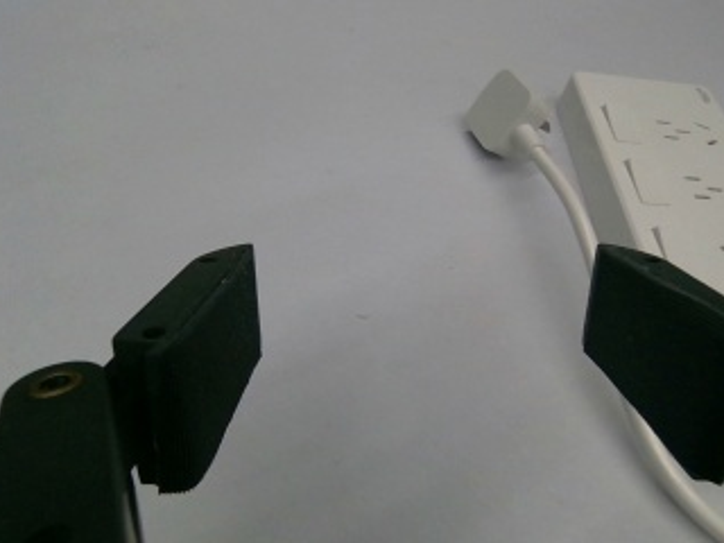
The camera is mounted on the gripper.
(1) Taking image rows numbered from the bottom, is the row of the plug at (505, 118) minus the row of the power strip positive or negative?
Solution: Positive.
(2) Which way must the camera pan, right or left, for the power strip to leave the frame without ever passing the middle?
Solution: Left.
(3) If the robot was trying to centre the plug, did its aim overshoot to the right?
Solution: No.
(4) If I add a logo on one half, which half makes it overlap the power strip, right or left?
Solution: Right.
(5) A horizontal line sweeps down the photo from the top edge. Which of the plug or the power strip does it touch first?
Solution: The plug.
